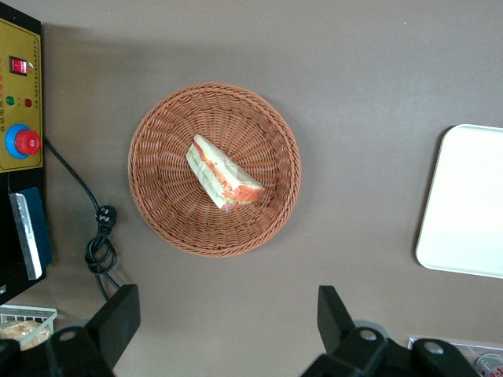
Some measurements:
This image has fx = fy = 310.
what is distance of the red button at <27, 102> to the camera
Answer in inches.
20.3 in

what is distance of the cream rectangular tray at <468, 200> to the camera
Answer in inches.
21.3 in

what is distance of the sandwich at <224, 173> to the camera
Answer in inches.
17.8 in

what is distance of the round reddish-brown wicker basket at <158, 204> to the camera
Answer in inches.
21.7 in

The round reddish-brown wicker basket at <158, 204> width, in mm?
293 mm

